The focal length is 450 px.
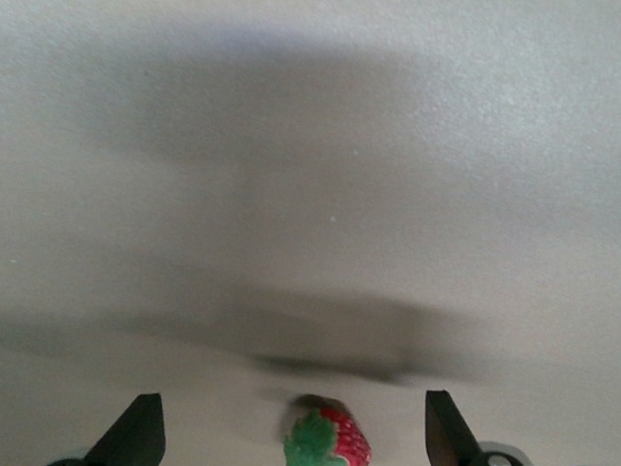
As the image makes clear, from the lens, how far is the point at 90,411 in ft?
0.65

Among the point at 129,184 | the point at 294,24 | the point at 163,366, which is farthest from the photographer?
the point at 163,366

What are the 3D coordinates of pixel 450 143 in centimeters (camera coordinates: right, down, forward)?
(4.7, -3.0, 15.0)

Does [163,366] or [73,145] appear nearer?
[73,145]

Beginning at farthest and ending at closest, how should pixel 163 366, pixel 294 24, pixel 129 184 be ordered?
1. pixel 163 366
2. pixel 129 184
3. pixel 294 24

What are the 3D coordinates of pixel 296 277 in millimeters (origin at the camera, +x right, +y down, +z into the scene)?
(-5, 17, 170)

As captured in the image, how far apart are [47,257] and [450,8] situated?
0.17 m

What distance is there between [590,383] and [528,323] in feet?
0.12

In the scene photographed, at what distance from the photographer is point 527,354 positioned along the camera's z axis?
170 mm

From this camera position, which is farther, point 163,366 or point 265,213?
point 163,366

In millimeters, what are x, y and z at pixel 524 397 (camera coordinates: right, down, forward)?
(87, 67, 175)

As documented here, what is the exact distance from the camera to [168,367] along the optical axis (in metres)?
0.19

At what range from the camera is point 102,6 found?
0.15m

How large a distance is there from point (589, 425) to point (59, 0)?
25.3 cm

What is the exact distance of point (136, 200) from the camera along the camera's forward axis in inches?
6.56

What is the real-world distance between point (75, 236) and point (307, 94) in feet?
0.34

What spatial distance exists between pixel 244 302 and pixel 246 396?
44mm

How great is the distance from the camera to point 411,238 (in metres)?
0.16

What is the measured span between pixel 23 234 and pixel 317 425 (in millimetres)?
136

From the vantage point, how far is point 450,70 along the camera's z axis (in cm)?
14.3

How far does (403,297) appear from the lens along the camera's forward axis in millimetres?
168

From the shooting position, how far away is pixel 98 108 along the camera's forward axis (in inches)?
6.22
